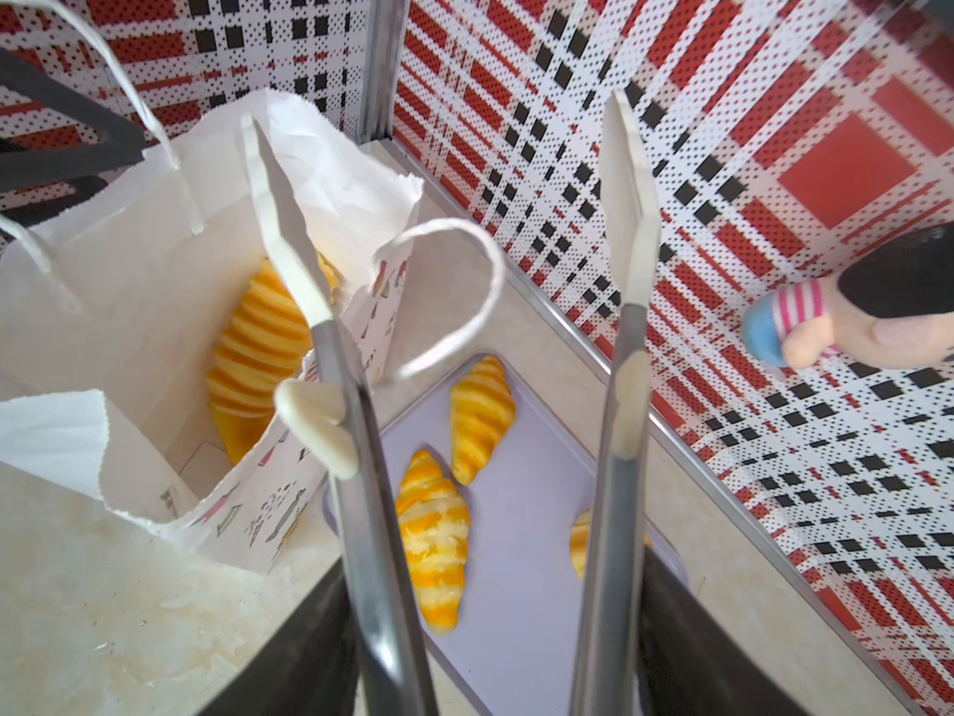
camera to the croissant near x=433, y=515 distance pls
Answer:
about 376 millimeters
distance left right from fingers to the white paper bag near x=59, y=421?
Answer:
162 millimeters left
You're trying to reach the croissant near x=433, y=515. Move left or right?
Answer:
left
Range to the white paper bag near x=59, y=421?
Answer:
about 149 millimeters
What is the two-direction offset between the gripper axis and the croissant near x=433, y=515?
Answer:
56 millimeters left, then 208 millimeters down
